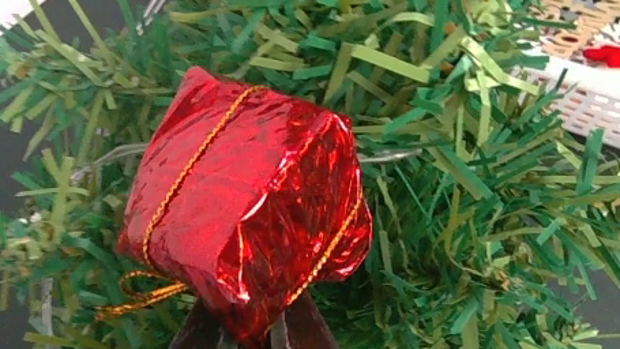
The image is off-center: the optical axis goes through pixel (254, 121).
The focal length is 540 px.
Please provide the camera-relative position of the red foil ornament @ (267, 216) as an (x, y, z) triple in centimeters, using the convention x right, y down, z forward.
(0.2, 1.3, 7.5)
